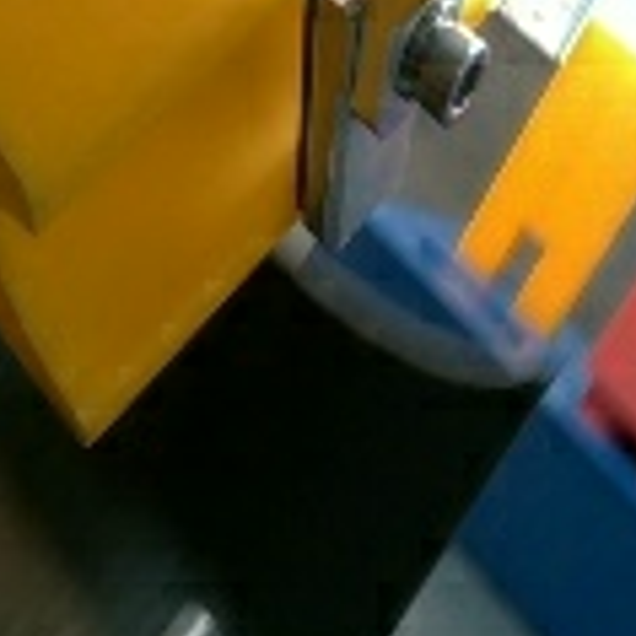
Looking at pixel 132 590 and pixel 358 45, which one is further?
pixel 132 590

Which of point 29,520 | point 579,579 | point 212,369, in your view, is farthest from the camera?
point 579,579

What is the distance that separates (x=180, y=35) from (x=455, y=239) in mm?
341

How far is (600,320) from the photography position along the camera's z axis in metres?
0.560

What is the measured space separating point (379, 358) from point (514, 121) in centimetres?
46.0

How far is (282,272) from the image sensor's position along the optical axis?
16.3 cm

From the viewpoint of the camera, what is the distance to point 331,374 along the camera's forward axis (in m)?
0.159

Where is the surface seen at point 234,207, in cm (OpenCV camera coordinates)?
(-1.3, -1.3, 13.1)

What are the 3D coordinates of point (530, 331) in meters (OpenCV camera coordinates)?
(0.093, 0.004, 0.384)

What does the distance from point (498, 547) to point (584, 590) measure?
2.8 cm

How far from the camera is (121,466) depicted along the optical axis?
0.573 ft

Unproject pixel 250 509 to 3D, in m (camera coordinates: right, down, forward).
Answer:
(-0.014, 0.028, 0.166)

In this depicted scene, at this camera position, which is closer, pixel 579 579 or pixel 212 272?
pixel 212 272

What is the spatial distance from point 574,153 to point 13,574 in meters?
0.311

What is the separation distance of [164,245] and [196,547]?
0.209 feet

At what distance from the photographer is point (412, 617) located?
0.790 ft

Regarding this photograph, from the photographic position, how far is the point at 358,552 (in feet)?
0.519

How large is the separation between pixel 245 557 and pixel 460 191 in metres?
0.450

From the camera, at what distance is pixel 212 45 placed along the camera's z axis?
10.5cm

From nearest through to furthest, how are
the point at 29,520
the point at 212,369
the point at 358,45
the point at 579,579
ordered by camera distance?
the point at 358,45
the point at 29,520
the point at 212,369
the point at 579,579

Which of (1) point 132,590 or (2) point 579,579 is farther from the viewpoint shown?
(2) point 579,579

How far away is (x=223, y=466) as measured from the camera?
16.8cm

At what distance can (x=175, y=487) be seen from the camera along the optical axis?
172mm
